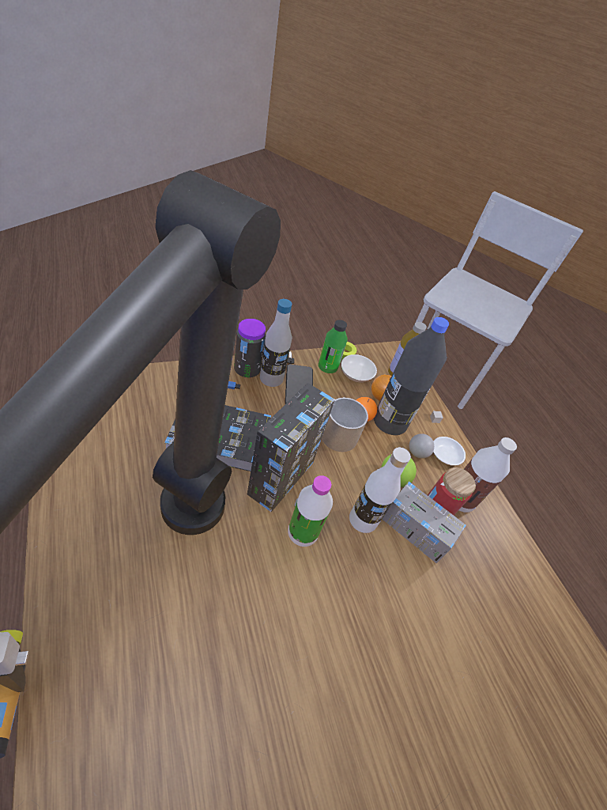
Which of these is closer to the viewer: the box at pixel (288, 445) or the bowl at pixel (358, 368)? box
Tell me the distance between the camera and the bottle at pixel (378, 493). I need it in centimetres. 79.6
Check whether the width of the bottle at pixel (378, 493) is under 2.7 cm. No
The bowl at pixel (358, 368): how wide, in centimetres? 9.1
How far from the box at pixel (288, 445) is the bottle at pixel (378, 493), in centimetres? 18.9
